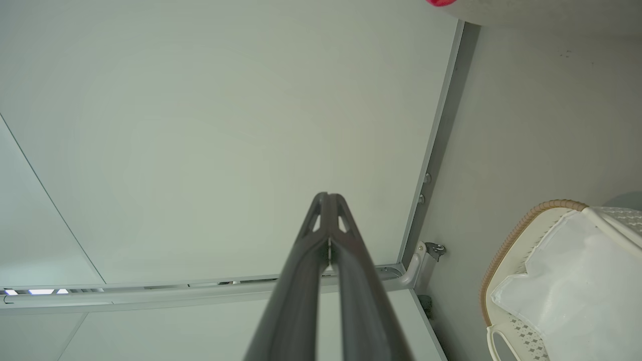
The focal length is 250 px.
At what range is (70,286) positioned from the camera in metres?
0.846

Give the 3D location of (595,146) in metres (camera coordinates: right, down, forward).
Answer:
(0.451, -0.054, 0.382)

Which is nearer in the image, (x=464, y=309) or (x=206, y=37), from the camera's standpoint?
(x=206, y=37)

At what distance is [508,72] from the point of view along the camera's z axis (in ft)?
1.788

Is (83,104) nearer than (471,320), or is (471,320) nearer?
(83,104)

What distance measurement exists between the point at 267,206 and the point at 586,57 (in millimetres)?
816

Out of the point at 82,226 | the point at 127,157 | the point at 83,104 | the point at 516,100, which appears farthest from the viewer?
the point at 82,226

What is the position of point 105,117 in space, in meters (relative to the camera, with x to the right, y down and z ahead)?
(-0.566, -0.165, 0.626)

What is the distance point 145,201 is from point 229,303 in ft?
1.420

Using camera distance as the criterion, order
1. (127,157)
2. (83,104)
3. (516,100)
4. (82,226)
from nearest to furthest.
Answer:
1. (516,100)
2. (83,104)
3. (127,157)
4. (82,226)

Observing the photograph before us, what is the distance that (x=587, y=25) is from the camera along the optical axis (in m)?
0.217

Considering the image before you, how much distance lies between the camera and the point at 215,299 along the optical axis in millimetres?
838

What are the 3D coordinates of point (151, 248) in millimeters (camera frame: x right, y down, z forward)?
(-601, 244, 859)

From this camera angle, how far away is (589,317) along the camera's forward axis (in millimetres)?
348

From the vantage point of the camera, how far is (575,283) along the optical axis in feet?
1.223

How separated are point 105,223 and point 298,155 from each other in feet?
2.213

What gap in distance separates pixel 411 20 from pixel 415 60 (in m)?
0.094

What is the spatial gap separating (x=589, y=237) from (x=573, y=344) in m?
0.173

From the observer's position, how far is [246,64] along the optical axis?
0.606 metres

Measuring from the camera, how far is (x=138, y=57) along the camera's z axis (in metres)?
0.571

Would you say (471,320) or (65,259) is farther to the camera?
(65,259)

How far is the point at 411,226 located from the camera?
1012 millimetres
